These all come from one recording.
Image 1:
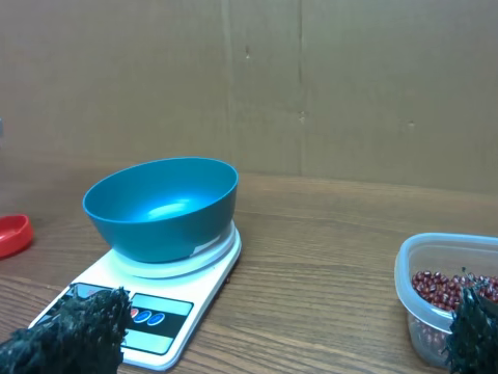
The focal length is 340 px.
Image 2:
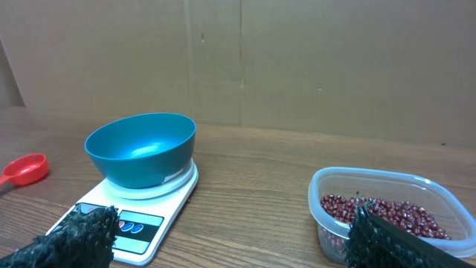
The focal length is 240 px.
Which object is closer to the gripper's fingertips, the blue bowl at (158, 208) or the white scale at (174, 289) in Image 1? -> the white scale
